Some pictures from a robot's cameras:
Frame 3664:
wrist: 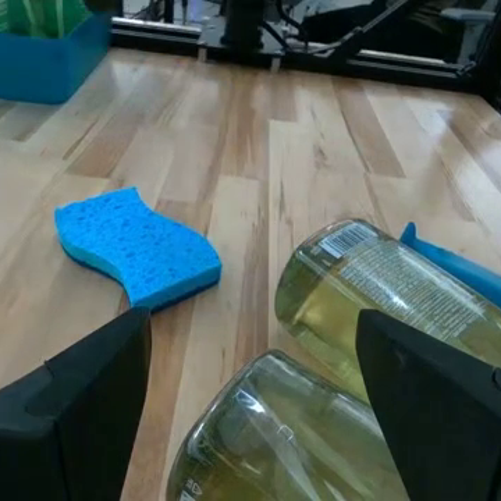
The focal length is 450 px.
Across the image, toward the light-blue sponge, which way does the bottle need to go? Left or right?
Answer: left
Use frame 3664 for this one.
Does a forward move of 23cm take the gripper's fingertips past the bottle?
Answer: Yes.
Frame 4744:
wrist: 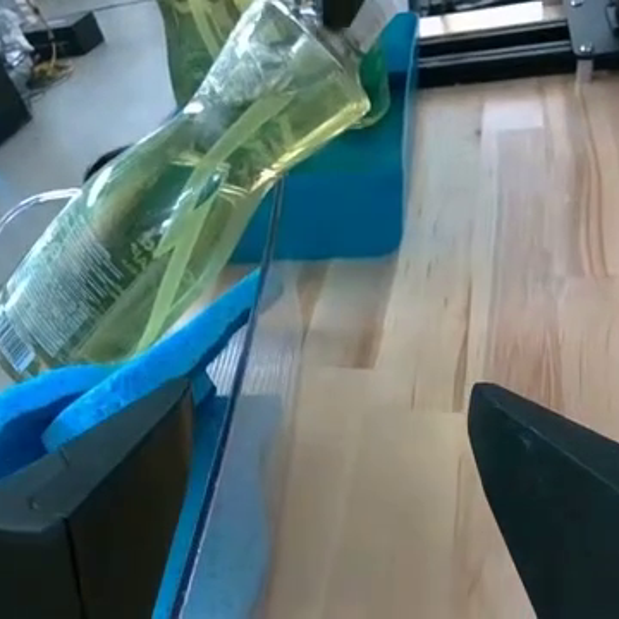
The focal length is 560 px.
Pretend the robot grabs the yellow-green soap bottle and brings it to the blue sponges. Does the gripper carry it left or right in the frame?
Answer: left
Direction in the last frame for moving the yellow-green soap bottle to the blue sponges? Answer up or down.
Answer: down
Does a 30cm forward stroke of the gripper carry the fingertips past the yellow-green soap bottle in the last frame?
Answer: Yes.
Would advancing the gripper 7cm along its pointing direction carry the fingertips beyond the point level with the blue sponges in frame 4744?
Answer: No.
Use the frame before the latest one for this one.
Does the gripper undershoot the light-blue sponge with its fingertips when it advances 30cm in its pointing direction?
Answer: No.
